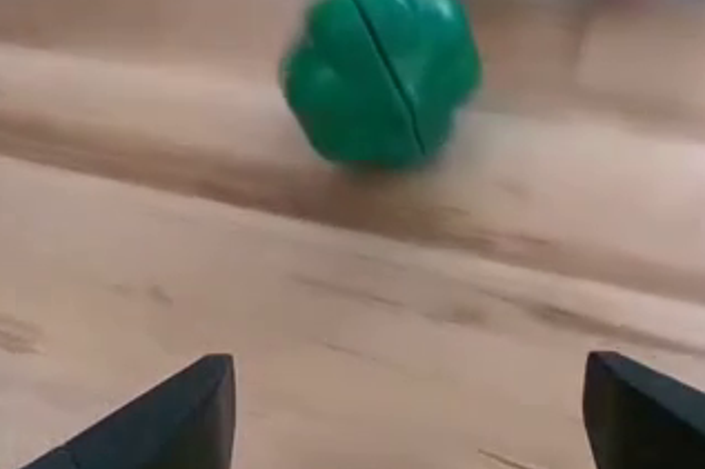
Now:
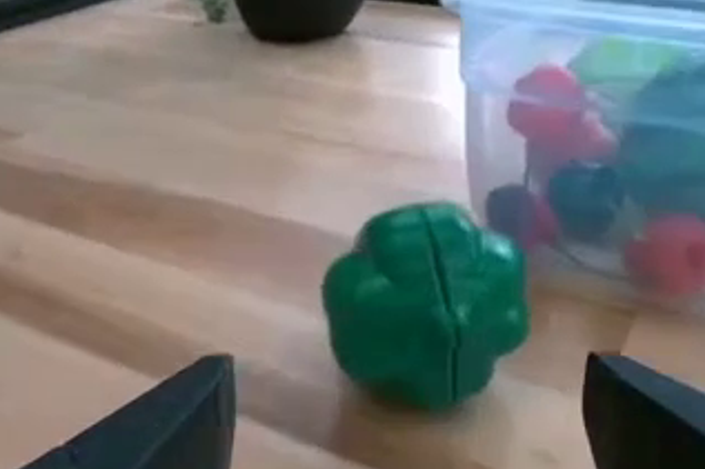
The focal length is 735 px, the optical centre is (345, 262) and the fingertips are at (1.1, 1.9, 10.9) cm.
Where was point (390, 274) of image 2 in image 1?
[336, 65]
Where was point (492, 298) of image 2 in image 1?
[440, 60]
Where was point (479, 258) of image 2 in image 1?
[418, 24]
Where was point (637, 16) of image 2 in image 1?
out of view
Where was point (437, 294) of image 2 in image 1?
[384, 77]
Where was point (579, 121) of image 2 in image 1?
out of view
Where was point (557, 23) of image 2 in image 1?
out of view
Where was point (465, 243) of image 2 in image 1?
[402, 13]
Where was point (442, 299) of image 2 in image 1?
[390, 80]
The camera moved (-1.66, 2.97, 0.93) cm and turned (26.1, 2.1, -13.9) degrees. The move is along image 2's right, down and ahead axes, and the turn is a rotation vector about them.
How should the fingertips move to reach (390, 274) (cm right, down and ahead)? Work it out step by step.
Same point in image 1: (336, 65)
Lens distortion: small
With the camera's turn undone = (336, 65) rotated by (-26.1, -2.1, 13.9) degrees = (315, 403)
Disparity in y = 403 - 274 = 129 px
Pixels from centre = 403 - 262 = 141 px
Depth = (focal length * move down - pixels from centre * move ahead) / disparity = (735 * 2.97 - 141 * 0.93) / 129 = (2182.95 - 131.13) / 129 = 2051.82 / 129 = 15.9 cm
Right of the camera = (x - centre x) * depth / focal length = (390 - 345) * 15.9 / 735 = 1.0 cm
Down from the camera = (y - centre y) * depth / focal length = (274 - 262) * 15.9 / 735 = 0.3 cm
From the fingertips = (right, down, depth) - fingertips = (1.0, 0.3, 15.9) - (1.1, 1.9, 10.9) = (-0.1, -1.6, 5.0) cm
Between the fingers? no
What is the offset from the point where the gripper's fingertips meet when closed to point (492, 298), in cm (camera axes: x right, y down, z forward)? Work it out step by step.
Same point in image 1: (440, 60)
Lens distortion: small
With the camera's turn undone = (440, 60) rotated by (-26.1, -2.1, 13.9) degrees = (416, 423)
Disparity in y = 423 - 298 = 125 px
Pixels from centre = 423 - 262 = 161 px
Depth = (focal length * move down - pixels from centre * move ahead) / disparity = (735 * 2.97 - 161 * 0.93) / 125 = (2182.95 - 149.73) / 125 = 2033.22 / 125 = 16.3 cm
Right of the camera = (x - centre x) * depth / focal length = (492 - 345) * 16.3 / 735 = 3.3 cm
Down from the camera = (y - centre y) * depth / focal length = (298 - 262) * 16.3 / 735 = 0.8 cm
From the fingertips = (right, down, depth) - fingertips = (3.3, 0.8, 16.3) - (1.1, 1.9, 10.9) = (2.2, -1.1, 5.4) cm
Between the fingers? no
